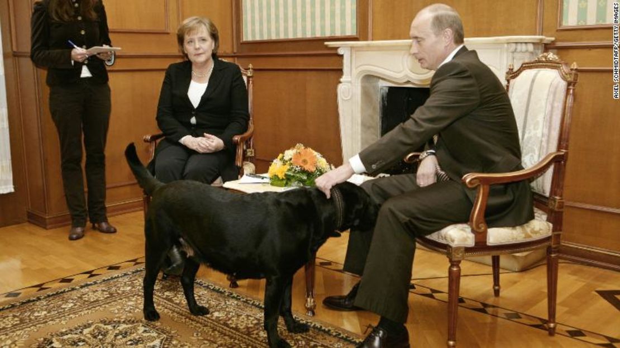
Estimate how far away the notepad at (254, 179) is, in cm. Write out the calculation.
Edge pixels: (239, 180), (269, 180)
True size ≈ 15.9 cm
Size in the image = 269 - 239 = 30 px
Focal length ≈ 620 px
Distance = focal length · true size / size in the image = 620 · 15.9 / 30 = 328.6 cm
